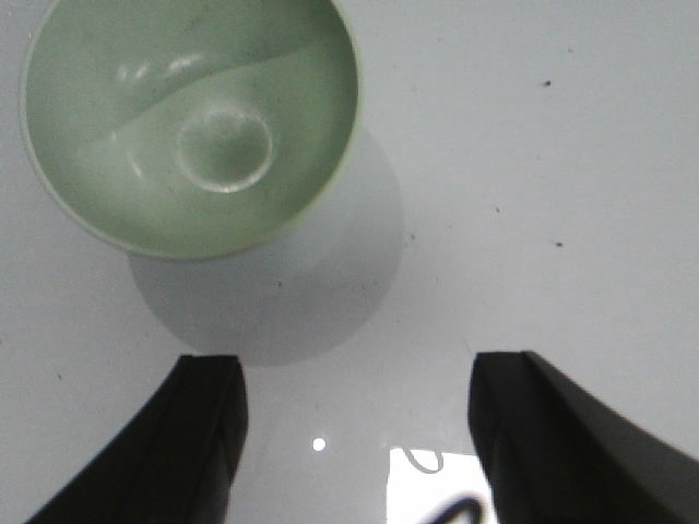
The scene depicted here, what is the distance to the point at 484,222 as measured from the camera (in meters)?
0.272

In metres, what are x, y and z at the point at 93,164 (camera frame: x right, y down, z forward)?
(-0.113, -0.038, 0.242)

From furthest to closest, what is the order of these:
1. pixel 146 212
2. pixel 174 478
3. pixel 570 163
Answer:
pixel 570 163 > pixel 146 212 > pixel 174 478

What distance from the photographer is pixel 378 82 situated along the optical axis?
11.17 inches

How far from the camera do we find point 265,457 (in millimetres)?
254

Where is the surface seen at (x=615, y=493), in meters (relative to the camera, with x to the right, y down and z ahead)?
(0.037, 0.033, 0.074)

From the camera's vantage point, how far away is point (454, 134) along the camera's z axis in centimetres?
27.9

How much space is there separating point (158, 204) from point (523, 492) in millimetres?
222

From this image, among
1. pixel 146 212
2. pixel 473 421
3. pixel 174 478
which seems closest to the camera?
pixel 174 478

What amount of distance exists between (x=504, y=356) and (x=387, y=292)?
160 mm

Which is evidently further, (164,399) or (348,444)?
(348,444)

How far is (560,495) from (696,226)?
0.248m

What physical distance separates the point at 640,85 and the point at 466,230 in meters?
0.122

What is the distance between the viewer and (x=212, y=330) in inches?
10.34

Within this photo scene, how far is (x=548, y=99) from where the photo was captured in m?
0.283

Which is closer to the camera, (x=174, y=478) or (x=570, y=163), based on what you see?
(x=174, y=478)

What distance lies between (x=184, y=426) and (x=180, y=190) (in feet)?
0.657

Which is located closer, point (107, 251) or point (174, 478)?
point (174, 478)

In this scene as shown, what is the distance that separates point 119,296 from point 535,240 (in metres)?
0.208

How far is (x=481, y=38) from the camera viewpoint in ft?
0.947

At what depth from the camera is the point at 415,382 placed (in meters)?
0.260

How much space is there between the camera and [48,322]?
0.860ft

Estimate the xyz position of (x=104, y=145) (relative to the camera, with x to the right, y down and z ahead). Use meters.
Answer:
(-0.113, -0.048, 0.253)
